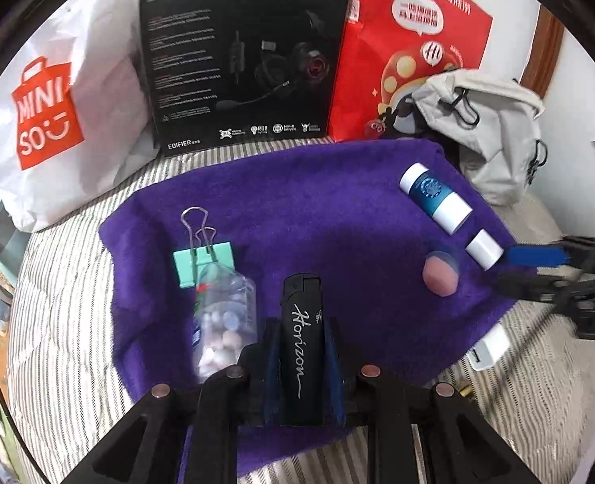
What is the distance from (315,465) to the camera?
101mm

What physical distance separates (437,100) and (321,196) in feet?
0.602

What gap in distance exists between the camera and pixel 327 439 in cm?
10.7

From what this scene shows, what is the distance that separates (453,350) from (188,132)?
336mm

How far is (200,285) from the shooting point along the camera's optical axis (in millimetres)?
132

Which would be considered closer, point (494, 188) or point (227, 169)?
point (227, 169)

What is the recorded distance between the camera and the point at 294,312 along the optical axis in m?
0.118

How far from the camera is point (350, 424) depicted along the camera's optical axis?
60 mm

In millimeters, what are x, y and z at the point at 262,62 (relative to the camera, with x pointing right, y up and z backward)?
(-37, 191, -207)

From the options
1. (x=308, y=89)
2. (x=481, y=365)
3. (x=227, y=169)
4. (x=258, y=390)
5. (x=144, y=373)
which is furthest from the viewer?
(x=308, y=89)

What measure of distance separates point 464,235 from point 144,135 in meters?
0.371

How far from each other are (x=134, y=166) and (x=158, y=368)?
0.752 feet

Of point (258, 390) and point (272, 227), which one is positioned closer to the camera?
point (258, 390)

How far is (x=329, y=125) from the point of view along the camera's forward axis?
11.68 inches

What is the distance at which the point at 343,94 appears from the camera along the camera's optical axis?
254 millimetres

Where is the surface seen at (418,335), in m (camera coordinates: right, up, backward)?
(0.088, -0.066, -0.153)

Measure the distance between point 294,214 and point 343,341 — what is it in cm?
13.4

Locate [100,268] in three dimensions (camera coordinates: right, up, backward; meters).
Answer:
(-0.179, -0.020, -0.169)

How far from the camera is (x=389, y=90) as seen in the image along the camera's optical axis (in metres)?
0.239

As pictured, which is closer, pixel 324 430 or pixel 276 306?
pixel 324 430

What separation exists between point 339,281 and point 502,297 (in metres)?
0.153

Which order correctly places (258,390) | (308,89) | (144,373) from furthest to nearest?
(308,89) > (144,373) > (258,390)

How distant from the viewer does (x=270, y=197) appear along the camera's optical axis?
0.217 metres
